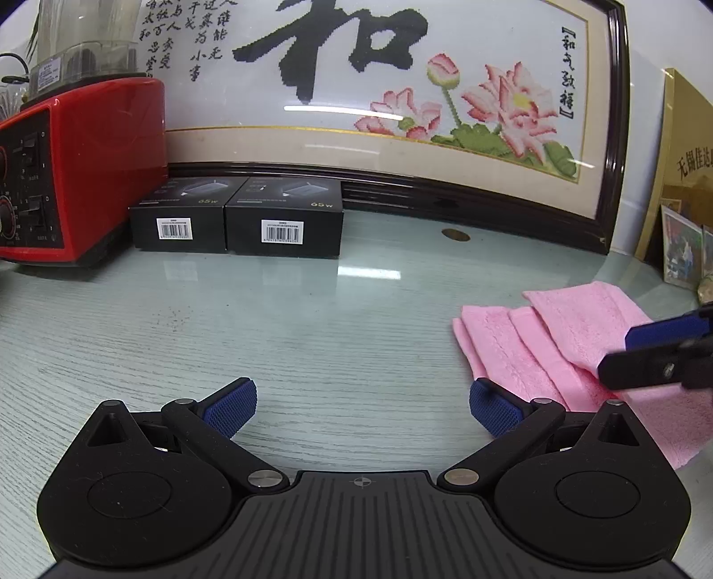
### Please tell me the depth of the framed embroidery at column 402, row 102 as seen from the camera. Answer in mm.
356

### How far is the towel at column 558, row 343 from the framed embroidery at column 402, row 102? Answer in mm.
327

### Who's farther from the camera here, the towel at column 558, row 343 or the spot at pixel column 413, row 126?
spot at pixel column 413, row 126

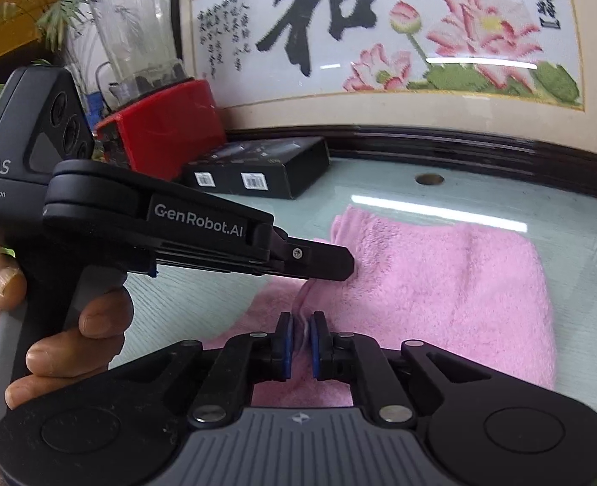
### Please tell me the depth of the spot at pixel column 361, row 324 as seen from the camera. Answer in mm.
160

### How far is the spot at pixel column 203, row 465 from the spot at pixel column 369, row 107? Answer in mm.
437

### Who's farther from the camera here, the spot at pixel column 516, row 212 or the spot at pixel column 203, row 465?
spot at pixel column 516, row 212

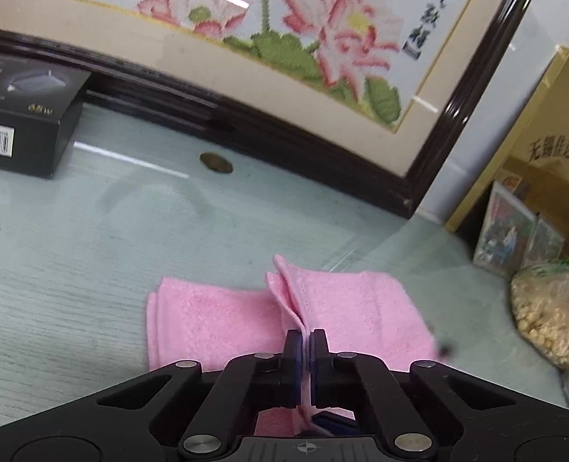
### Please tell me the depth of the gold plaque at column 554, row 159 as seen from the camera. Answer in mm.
519

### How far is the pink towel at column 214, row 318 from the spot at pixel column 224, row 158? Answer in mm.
213

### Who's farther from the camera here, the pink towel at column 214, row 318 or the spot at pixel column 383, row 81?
spot at pixel column 383, row 81

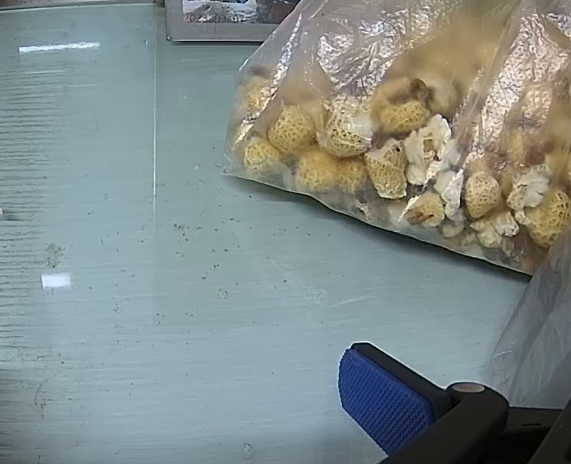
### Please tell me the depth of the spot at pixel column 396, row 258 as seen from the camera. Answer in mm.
212

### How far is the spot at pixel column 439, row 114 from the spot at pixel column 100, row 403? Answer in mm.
142

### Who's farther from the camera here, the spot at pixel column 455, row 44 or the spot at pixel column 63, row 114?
spot at pixel column 63, row 114

